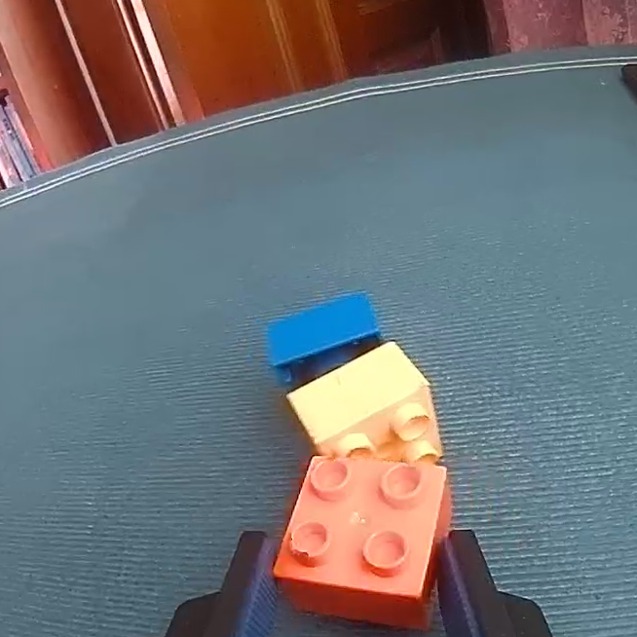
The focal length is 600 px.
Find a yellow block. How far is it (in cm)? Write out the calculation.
Pixel: (369, 407)
Edge pixels: (316, 450), (429, 392)
Apparent span = sqrt((429 - 316)**2 + (450 - 392)**2) = 127 px
Physical span ~ 3.1 cm
Depth = focal length * physical span / apparent span = 600 * 3.1 / 127 = 14.6 cm
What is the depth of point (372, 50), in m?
0.689
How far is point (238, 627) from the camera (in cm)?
8.8
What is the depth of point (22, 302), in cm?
30.7
